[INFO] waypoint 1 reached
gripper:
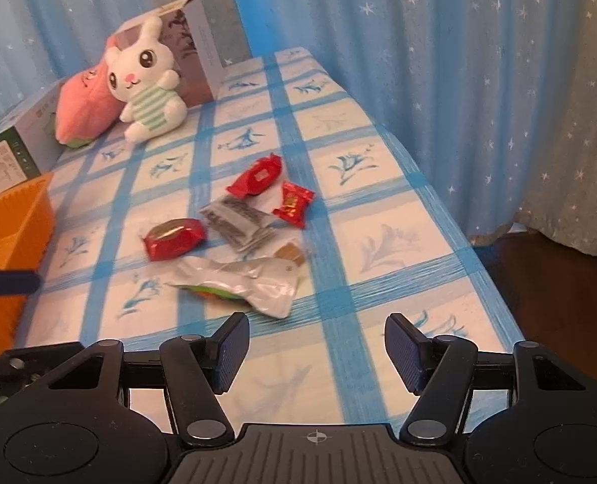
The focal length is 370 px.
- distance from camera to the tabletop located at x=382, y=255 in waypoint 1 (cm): 31.1
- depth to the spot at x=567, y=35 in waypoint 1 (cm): 63.8
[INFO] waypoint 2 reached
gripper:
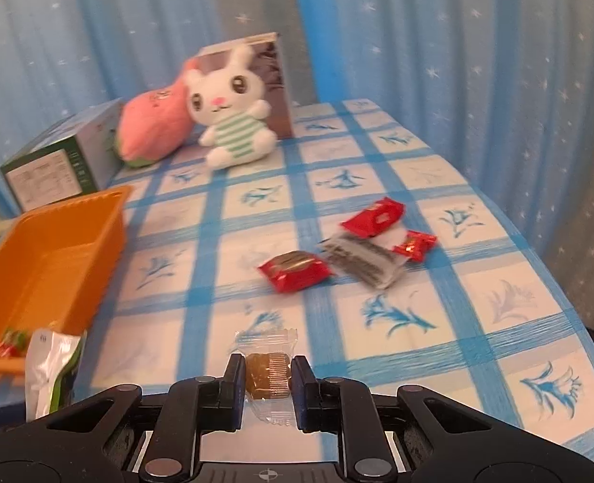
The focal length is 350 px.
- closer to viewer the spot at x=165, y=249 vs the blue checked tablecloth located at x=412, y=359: blue checked tablecloth located at x=412, y=359
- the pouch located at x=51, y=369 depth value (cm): 16.9
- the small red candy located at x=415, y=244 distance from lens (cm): 33.9
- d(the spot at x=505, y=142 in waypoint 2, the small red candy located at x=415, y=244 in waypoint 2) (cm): 64.0
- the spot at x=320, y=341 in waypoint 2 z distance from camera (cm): 28.8
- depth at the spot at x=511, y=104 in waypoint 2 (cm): 70.0
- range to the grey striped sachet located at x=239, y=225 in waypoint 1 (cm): 34.8
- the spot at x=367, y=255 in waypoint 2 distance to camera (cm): 33.1
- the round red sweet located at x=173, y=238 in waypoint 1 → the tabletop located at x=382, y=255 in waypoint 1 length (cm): 19.5
